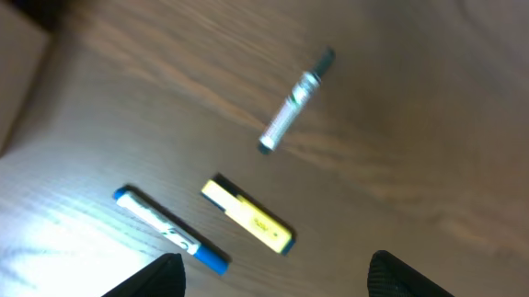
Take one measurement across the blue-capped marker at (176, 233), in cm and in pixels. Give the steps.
Physical size ≈ 13.8 cm
Opposite edges: (116, 191), (226, 268)
Apparent size = √((226 - 116)² + (268 - 191)²) = 134 px
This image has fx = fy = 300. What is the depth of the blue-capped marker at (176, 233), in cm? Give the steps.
Distance = focal length · physical size / apparent size = 300 · 13.8 / 134 = 30.9 cm
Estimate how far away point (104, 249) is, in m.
0.31
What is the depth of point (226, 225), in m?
0.33
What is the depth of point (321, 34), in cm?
34.3
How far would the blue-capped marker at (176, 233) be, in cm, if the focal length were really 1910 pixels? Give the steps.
Distance = focal length · physical size / apparent size = 1910 · 13.8 / 134 = 196.7 cm
